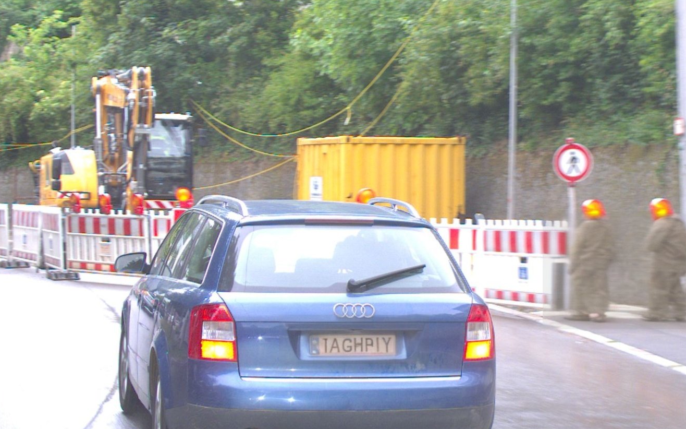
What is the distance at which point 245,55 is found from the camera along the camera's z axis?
143ft

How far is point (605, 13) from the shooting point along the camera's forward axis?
25771 millimetres

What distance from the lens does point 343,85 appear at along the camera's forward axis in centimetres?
4016

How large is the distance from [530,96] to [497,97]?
1.94m

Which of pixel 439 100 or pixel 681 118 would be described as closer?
pixel 681 118

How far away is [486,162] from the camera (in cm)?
3173

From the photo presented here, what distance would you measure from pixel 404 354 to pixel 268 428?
27.7 inches

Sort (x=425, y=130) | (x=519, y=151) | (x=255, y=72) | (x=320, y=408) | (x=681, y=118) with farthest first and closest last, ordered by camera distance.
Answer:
(x=255, y=72) > (x=425, y=130) > (x=519, y=151) > (x=681, y=118) > (x=320, y=408)

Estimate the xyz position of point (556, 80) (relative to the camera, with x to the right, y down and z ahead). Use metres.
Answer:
(3.34, -2.08, 27.92)

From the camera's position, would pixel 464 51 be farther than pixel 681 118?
Yes

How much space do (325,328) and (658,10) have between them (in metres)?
16.4

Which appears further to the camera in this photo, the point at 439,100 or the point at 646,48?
the point at 439,100

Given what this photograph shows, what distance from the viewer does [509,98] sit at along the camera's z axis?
30008 millimetres

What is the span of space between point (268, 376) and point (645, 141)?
17669 millimetres

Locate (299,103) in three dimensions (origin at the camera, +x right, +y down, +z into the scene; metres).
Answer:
(-0.99, -2.53, 40.86)

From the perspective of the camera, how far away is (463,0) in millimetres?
30528

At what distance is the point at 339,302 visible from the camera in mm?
8107

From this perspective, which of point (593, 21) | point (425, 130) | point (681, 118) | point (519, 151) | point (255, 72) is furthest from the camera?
point (255, 72)

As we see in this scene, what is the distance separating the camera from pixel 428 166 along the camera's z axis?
29966 millimetres

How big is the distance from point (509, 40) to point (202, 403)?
22.2 metres

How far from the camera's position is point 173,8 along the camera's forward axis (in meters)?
49.0

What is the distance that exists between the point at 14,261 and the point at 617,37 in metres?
11.8

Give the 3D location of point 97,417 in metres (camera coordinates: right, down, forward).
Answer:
(-1.59, 1.30, 11.53)
